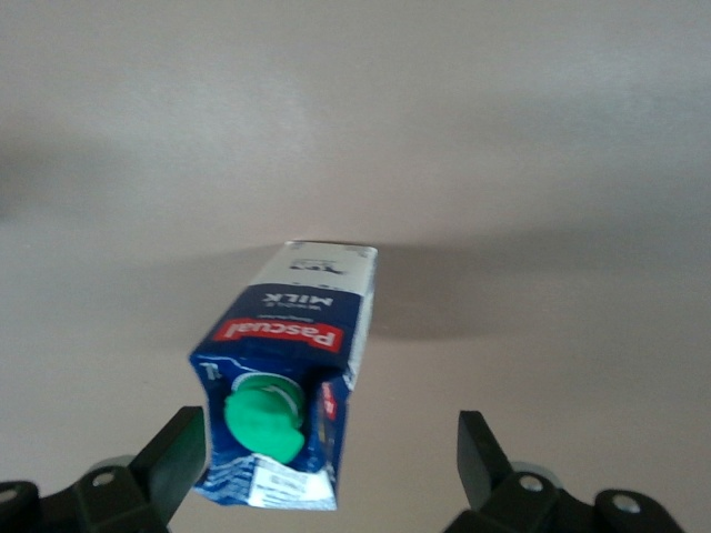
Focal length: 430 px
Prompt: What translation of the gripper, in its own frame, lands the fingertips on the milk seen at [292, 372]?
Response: Left: 1.7 centimeters, up: 1.9 centimeters, forward: 1.6 centimeters

